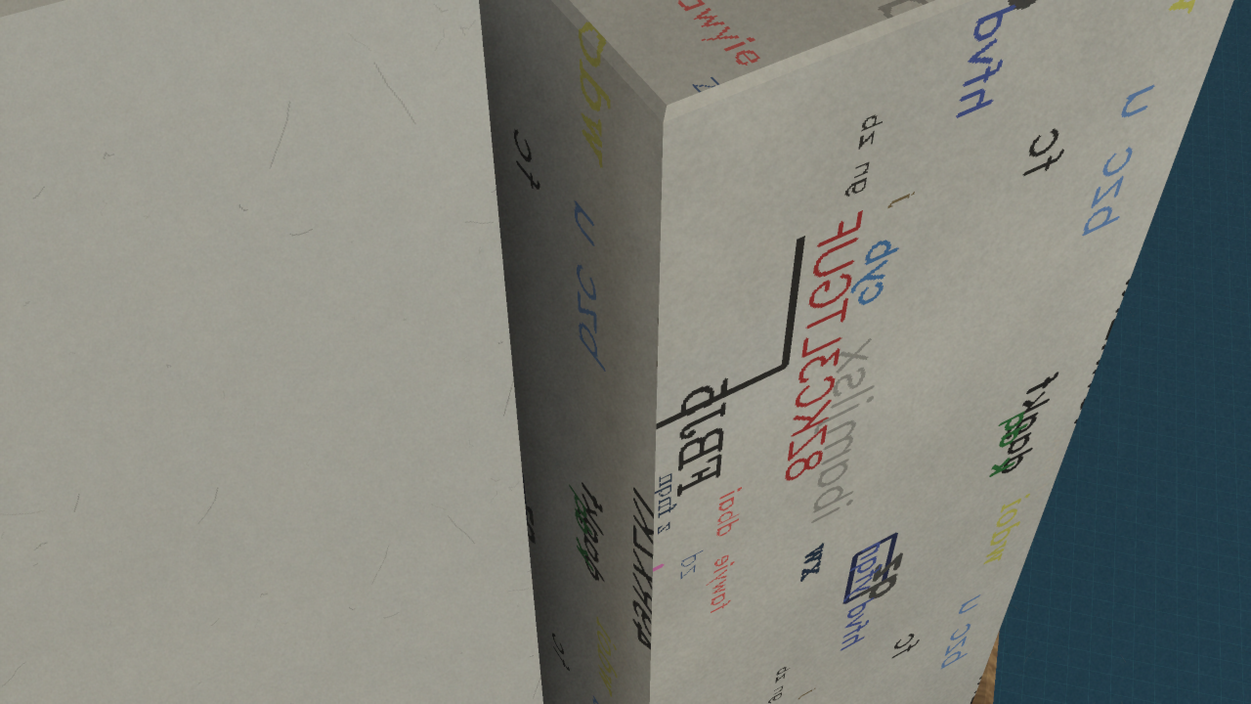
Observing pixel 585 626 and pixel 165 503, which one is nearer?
pixel 165 503

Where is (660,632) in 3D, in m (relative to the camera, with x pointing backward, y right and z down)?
(-0.176, 0.004, 0.033)

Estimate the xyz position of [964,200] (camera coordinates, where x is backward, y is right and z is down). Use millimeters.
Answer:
(-146, 33, -15)

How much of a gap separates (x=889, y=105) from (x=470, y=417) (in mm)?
49

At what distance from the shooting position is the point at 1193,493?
1114 mm

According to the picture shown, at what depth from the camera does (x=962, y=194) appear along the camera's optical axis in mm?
145

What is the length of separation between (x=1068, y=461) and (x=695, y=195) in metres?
1.067

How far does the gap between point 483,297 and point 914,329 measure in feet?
0.164

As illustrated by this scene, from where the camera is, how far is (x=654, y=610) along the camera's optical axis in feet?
0.562

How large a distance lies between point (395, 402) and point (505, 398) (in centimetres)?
1.2

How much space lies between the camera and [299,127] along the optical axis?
0.111 metres

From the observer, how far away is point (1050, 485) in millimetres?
209

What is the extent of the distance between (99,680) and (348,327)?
0.049 meters

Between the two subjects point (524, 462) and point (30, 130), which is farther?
point (524, 462)

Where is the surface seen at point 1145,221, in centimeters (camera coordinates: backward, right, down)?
(-17.0, 5.9, -1.5)

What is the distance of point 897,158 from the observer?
135 millimetres

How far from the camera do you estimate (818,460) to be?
0.549ft

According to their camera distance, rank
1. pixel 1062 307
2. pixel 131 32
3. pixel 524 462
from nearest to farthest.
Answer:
pixel 131 32 < pixel 1062 307 < pixel 524 462

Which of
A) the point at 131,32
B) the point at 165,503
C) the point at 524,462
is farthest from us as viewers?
the point at 524,462

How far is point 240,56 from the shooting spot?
0.343ft

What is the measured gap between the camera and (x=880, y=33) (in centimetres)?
12.2

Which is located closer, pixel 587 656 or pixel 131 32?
pixel 131 32

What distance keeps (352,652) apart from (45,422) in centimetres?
5.5
